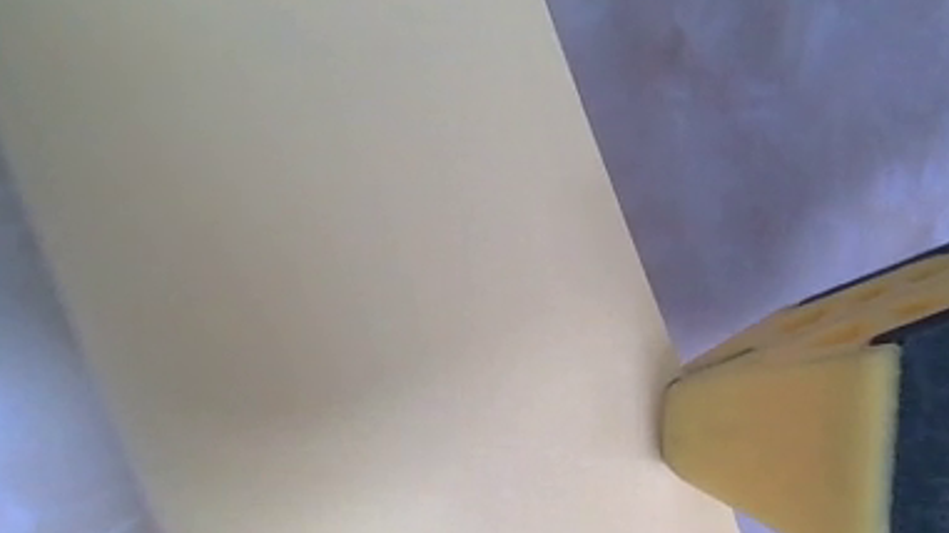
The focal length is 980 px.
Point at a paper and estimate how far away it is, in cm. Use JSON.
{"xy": [322, 245], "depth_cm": 13.6}
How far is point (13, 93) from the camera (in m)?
0.133
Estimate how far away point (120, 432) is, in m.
0.146
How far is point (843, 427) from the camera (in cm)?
13.6
